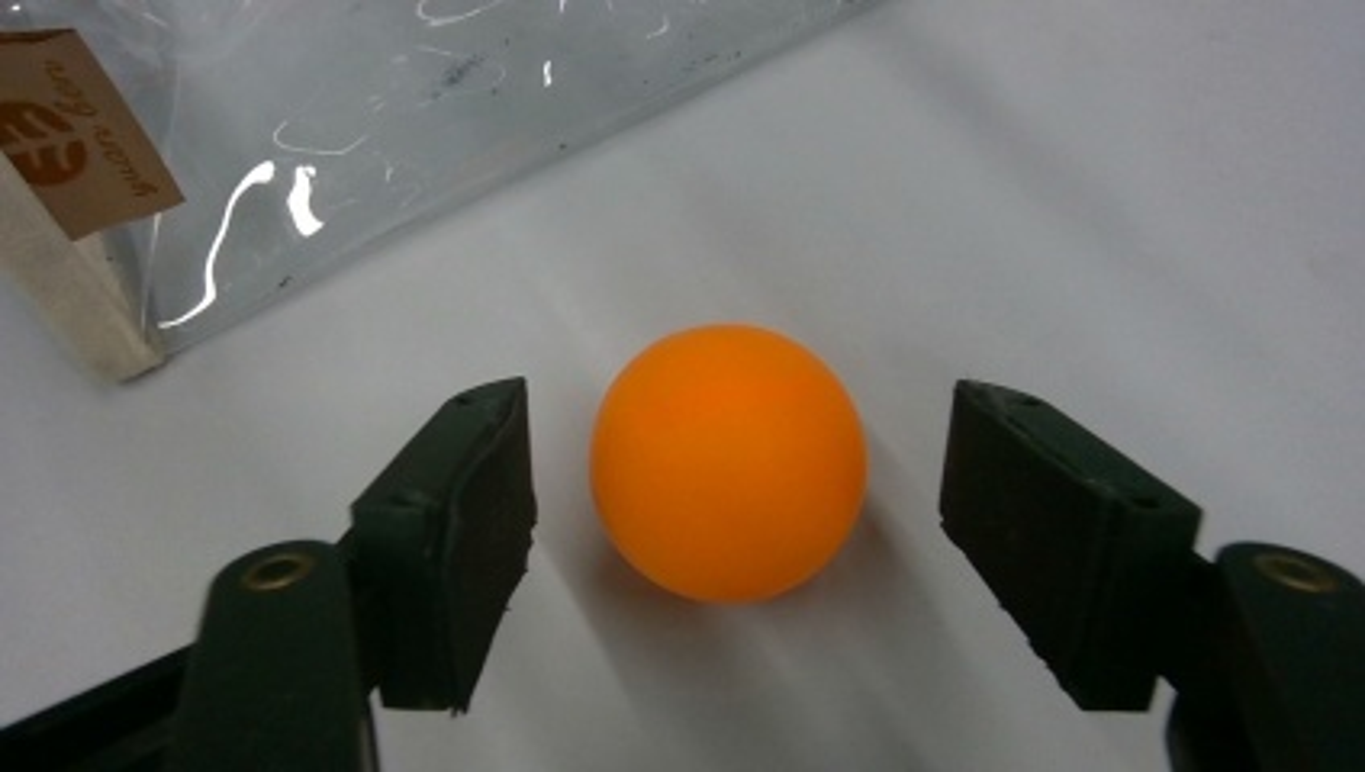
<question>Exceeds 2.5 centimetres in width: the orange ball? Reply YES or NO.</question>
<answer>YES</answer>
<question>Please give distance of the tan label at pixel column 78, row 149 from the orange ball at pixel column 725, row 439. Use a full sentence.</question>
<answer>Between the tan label at pixel column 78, row 149 and the orange ball at pixel column 725, row 439, the distance is 11.2 centimetres.</answer>
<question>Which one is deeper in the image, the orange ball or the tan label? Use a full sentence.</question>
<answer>Checking the tan label against the orange ball, the farther from the camera turns out to be the tan label.</answer>
